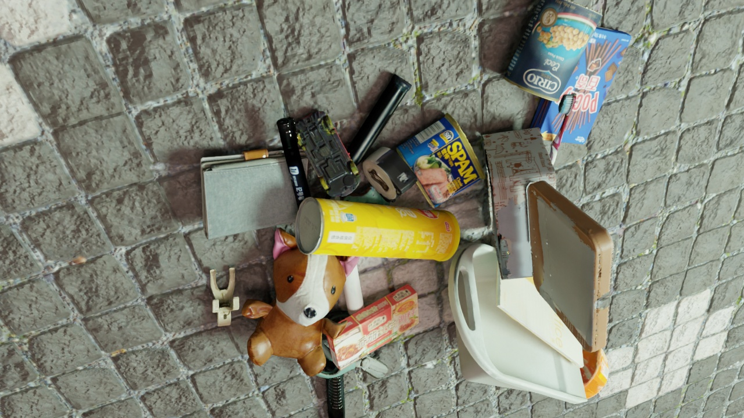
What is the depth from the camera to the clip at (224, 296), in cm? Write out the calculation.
Opposite edges: (214, 269), (219, 326)
Actual size across the view ≈ 7.9 cm
Size in the image = √((219 - 214)² + (326 - 269)²) = 57 px
Focal length ≈ 530 px
Depth = focal length × actual size / size in the image = 530 × 7.9 / 57 = 73.5 cm
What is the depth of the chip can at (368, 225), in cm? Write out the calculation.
Opposite edges: (295, 225), (460, 234)
Actual size across the view ≈ 21.2 cm
Size in the image = √((460 - 295)² + (234 - 225)²) = 165 px
Depth = focal length × actual size / size in the image = 530 × 21.2 / 165 = 68.1 cm
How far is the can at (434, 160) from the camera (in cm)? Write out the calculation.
Opposite edges: (422, 130), (461, 192)
Actual size across the view ≈ 9.6 cm
Size in the image = √((461 - 422)² + (192 - 130)²) = 73 px
Depth = focal length × actual size / size in the image = 530 × 9.6 / 73 = 69.7 cm
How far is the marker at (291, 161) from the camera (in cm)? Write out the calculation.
Opposite edges: (283, 117), (304, 199)
Actual size across the view ≈ 10.1 cm
Size in the image = √((304 - 283)² + (199 - 117)²) = 85 px
Depth = focal length × actual size / size in the image = 530 × 10.1 / 85 = 63.0 cm
